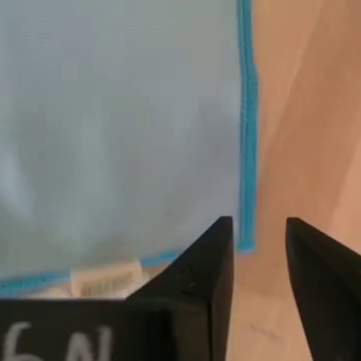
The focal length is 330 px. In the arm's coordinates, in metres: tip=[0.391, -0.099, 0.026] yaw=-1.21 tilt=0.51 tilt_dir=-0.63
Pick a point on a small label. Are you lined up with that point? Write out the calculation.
Small label: pixel (107, 279)
Spot straight below the gripper: (214, 217)
Offset right in the image ≈ -0.044 m
Offset up in the image ≈ -0.021 m
Image right, in the arm's axes = (cos(yaw), sin(yaw)) = (cos(-1.21), sin(-1.21)) = (0.353, -0.936)
Image up, in the arm's axes = (-sin(yaw), cos(yaw)) = (0.936, 0.353)
Move = offset right · image right + offset up · image up = -0.044 · (0.353, -0.936) + (-0.021) · (0.936, 0.353) = (-0.035, 0.034) m
Target = tip + move = (0.391, -0.099) + (-0.035, 0.034) = (0.356, -0.065) m
Distance to move = √((-0.035)² + 0.034²) = 0.049 m
Lined up (within 0.02 m)? 0.049 ≥ 0.02, so no
